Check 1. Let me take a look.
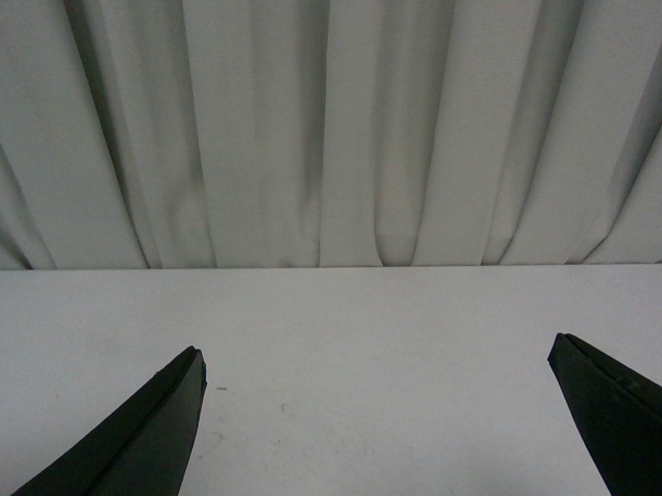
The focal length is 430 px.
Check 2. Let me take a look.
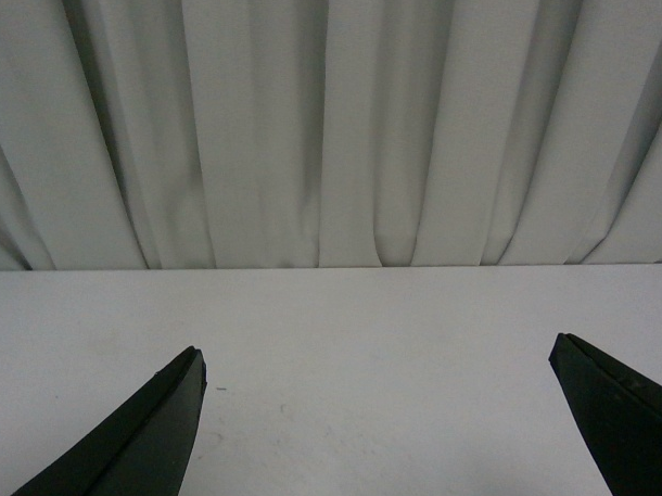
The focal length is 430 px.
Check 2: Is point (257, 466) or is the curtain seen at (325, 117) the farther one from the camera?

curtain seen at (325, 117)

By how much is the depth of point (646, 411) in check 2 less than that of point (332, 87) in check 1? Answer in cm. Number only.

38.8

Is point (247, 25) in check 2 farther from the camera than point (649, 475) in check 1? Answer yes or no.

Yes.

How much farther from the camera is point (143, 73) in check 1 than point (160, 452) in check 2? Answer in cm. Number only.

37.6

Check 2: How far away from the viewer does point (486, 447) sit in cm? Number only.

37.5

